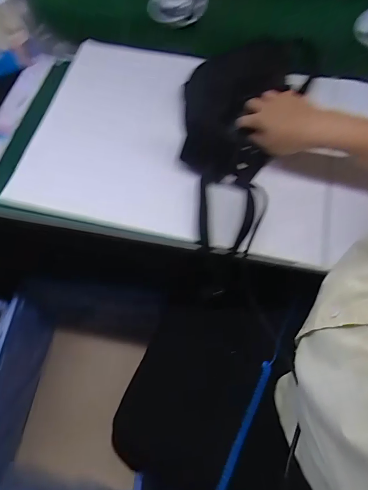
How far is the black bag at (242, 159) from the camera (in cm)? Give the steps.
Edge pixels: (292, 40), (204, 248)
Actual size ~ 35.2 cm
Apparent size = sqrt((292 - 204)**2 + (248 - 40)**2) = 226 px
Focal length ~ 350 px
Depth = focal length * actual size / apparent size = 350 * 35.2 / 226 = 54.5 cm
